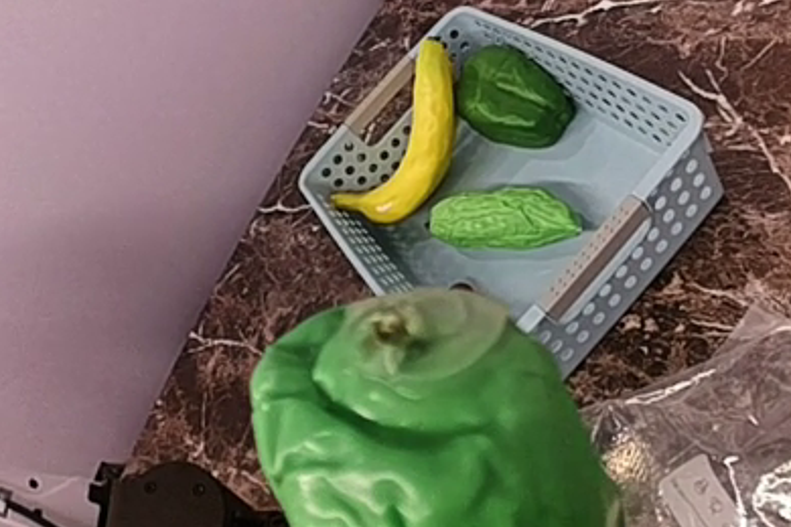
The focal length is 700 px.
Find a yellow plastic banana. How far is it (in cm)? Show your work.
Location: (428, 151)
Edge pixels: (370, 217), (451, 80)
Apparent size = sqrt((451 - 370)^2 + (217 - 80)^2) = 159 px
Physical size ≈ 12.8 cm
Distance = focal length * physical size / apparent size = 700 * 12.8 / 159 = 56.4 cm
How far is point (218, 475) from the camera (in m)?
0.571
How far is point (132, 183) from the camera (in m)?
0.687
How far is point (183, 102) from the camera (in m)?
0.725
